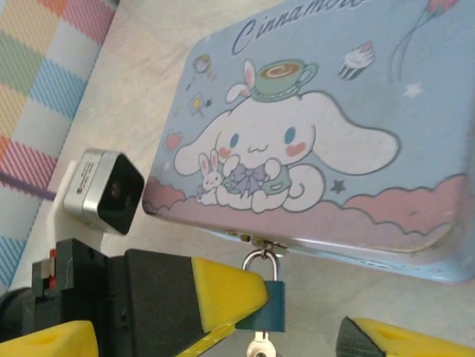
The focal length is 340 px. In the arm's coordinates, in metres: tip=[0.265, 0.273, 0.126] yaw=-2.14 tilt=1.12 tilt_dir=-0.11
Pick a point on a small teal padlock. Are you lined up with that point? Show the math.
Small teal padlock: pixel (275, 310)
Spot straight below the gripper: (296, 348)
Offset right in the image ≈ -0.025 m
Offset up in the image ≈ 0.021 m
Image right, in the arm's axes = (cos(yaw), sin(yaw)) = (cos(-2.14), sin(-2.14)) = (-0.539, -0.842)
Image up, in the arm's axes = (-sin(yaw), cos(yaw)) = (0.842, -0.539)
Move = offset right × image right + offset up × image up = -0.025 × (-0.539, -0.842) + 0.021 × (0.842, -0.539) = (0.031, 0.010) m
Goal = tip + move = (0.265, 0.273) + (0.031, 0.010) = (0.296, 0.283) m
Distance to move = √(0.031² + 0.010²) = 0.033 m
Lined up (within 0.02 m)? 0.033 ≥ 0.02, so no
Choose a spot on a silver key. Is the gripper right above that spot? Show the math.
Silver key: pixel (258, 353)
Spot straight below the gripper: (296, 348)
Offset right in the image ≈ -0.035 m
Offset up in the image ≈ 0.003 m
Image right, in the arm's axes = (cos(yaw), sin(yaw)) = (cos(-2.14), sin(-2.14)) = (-0.539, -0.842)
Image up, in the arm's axes = (-sin(yaw), cos(yaw)) = (0.842, -0.539)
Move = offset right × image right + offset up × image up = -0.035 × (-0.539, -0.842) + 0.003 × (0.842, -0.539) = (0.021, 0.028) m
Goal = tip + move = (0.265, 0.273) + (0.021, 0.028) = (0.286, 0.301) m
Distance to move = √(0.021² + 0.028²) = 0.035 m
Lined up (within 0.02 m)? 0.035 ≥ 0.02, so no
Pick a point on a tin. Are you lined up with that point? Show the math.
Tin: pixel (423, 87)
Spot straight below the gripper: (296, 348)
Offset right in the image ≈ 0.063 m
Offset up in the image ≈ 0.080 m
Image right, in the arm's axes = (cos(yaw), sin(yaw)) = (cos(-2.14), sin(-2.14)) = (-0.539, -0.842)
Image up, in the arm's axes = (-sin(yaw), cos(yaw)) = (0.842, -0.539)
Move = offset right × image right + offset up × image up = 0.063 × (-0.539, -0.842) + 0.080 × (0.842, -0.539) = (0.033, -0.096) m
Goal = tip + move = (0.265, 0.273) + (0.033, -0.096) = (0.298, 0.177) m
Distance to move = √(0.033² + (-0.096)²) = 0.102 m
Lined up (within 0.02 m)? 0.102 ≥ 0.02, so no
